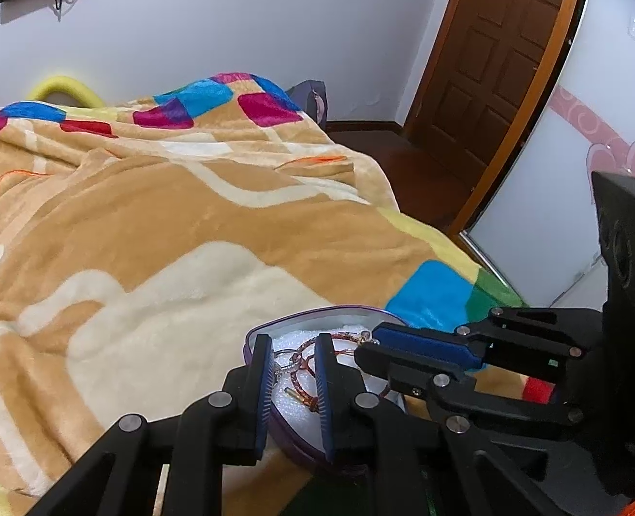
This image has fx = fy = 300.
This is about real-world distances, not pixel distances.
Question: How much distance lies between point <372, 79> and point <239, 392>, point to point?
Answer: About 195.3 cm

Question: Calculate the distance from point <309, 370> to point <115, 338>.
Answer: About 12.4 cm

Question: Point <239, 392> or point <115, 338>: which one is nearer the camera?
Answer: Point <239, 392>

Question: please estimate depth for point <372, 79>
Answer: About 160.5 cm

